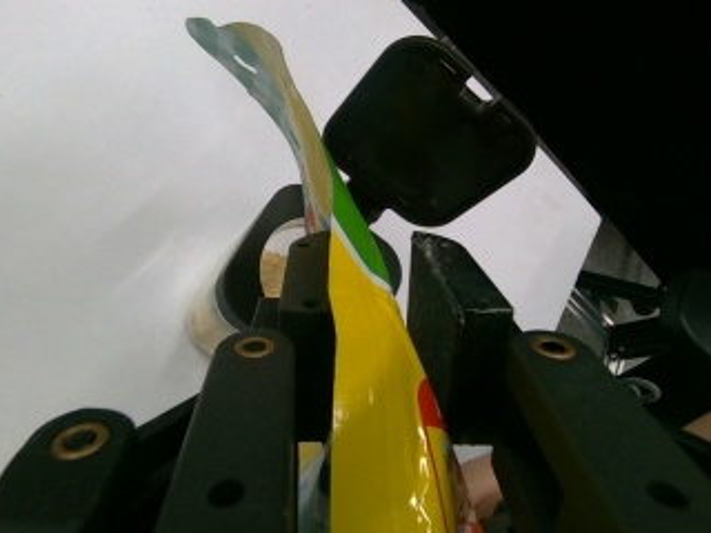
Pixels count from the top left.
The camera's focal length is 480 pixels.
Q1. The surface at (423, 92) is how far from the camera?
A1. 19 cm

Q2. The surface at (34, 149) is how far from the camera?
A2. 24 cm

Q3. The surface at (612, 243) is how far from the camera?
A3. 161 cm

Q4. The surface at (43, 176) is how far from the camera?
A4. 24 cm

